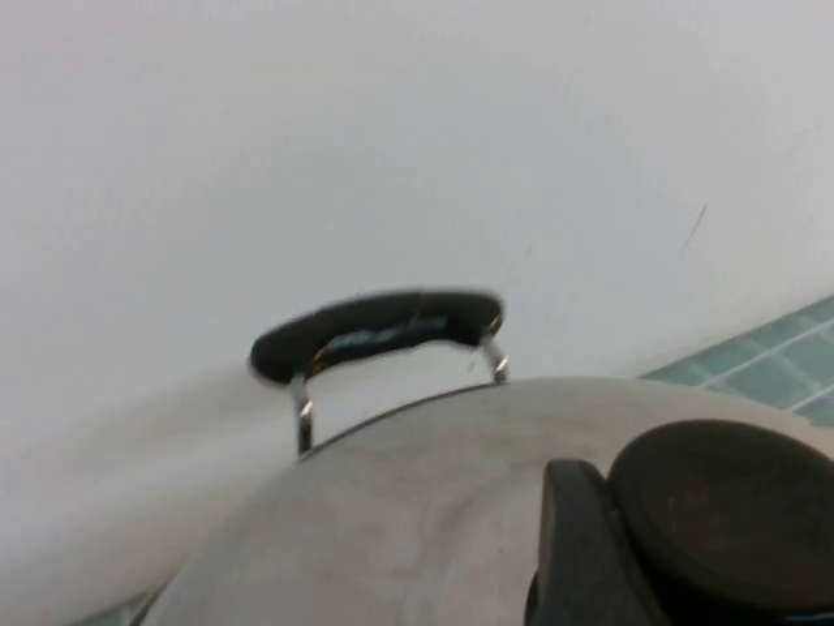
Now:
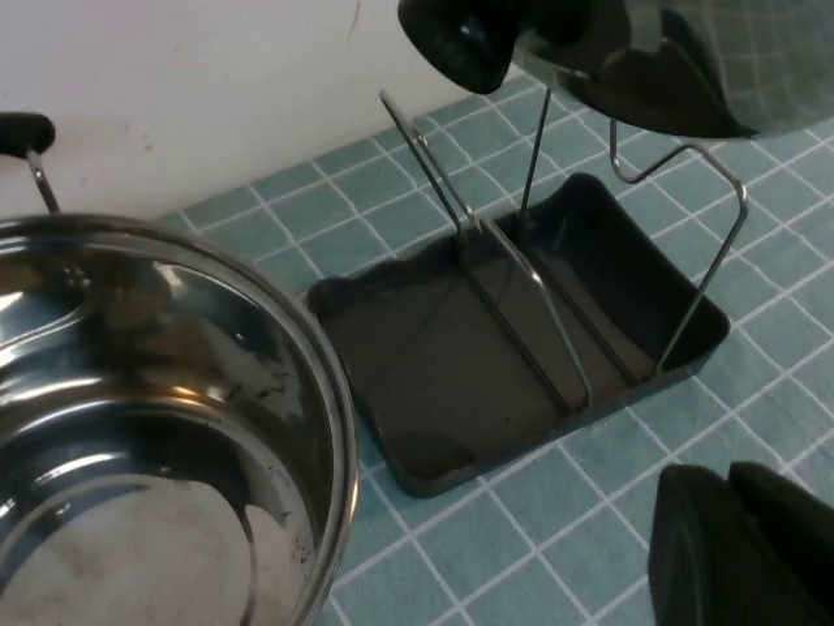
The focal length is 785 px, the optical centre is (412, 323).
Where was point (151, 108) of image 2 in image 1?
hidden
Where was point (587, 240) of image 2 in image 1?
out of view
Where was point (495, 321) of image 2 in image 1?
out of view
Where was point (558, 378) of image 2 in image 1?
out of view
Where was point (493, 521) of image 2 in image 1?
out of view
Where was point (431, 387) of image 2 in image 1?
out of view
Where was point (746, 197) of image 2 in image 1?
out of view
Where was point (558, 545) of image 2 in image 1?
out of view
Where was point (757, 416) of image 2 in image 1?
out of view
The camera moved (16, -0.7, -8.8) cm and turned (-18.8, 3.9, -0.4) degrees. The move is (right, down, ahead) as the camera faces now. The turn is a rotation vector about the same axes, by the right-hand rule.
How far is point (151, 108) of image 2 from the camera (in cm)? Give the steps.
In image 1: hidden, so can't triangulate
Depth: about 46.2 cm
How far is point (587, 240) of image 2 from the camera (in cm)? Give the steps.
In image 1: out of view, so can't triangulate
Depth: about 54.4 cm
